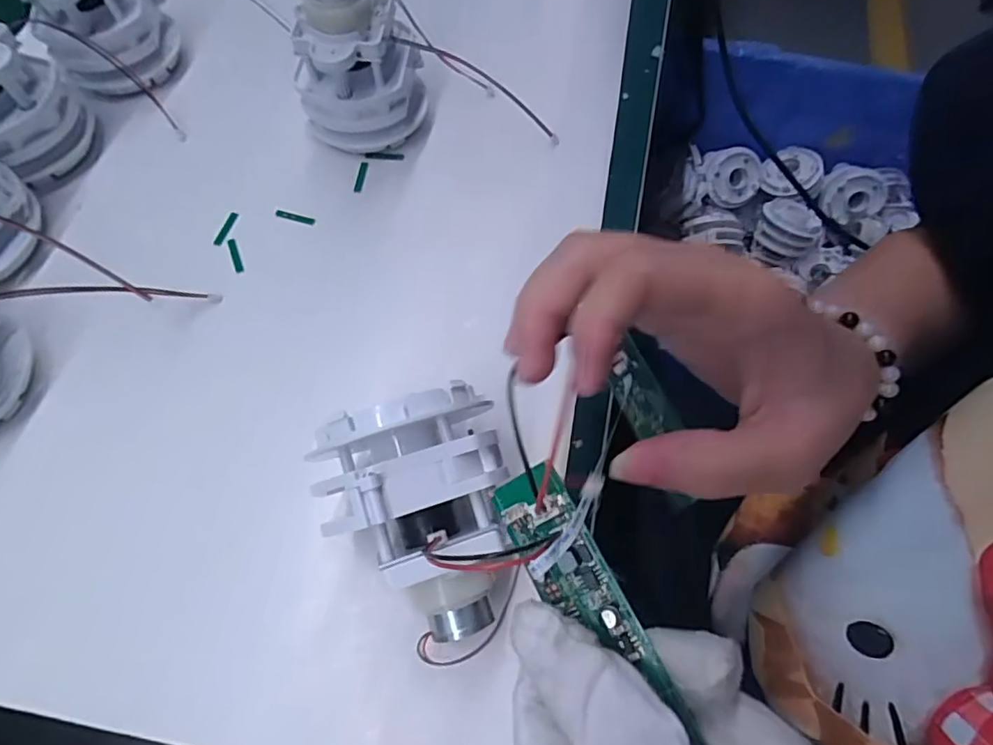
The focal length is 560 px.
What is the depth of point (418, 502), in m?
0.167
